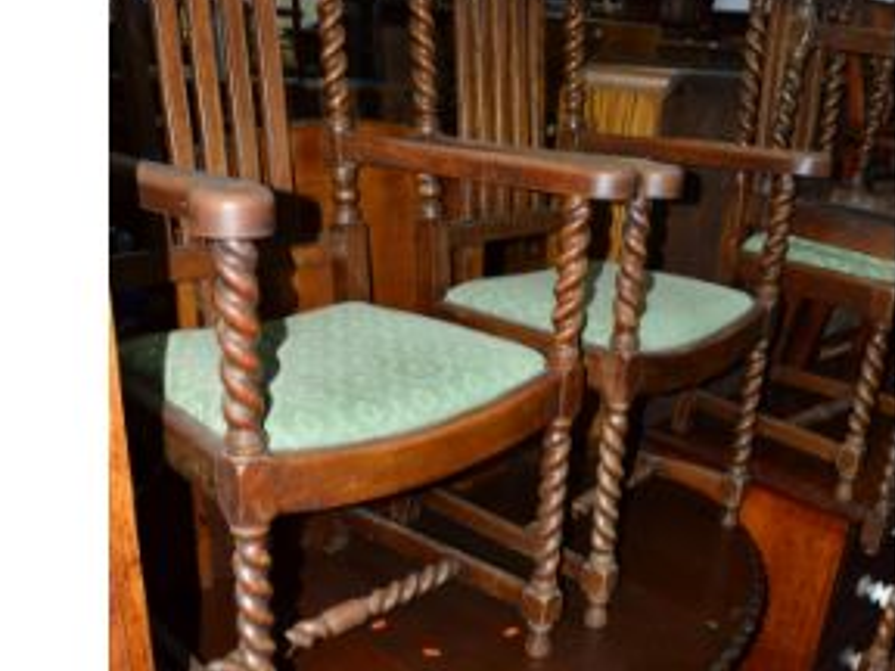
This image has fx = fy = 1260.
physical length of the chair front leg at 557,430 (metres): 0.61
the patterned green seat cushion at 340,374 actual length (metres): 0.48
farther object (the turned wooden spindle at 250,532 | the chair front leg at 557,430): chair front leg
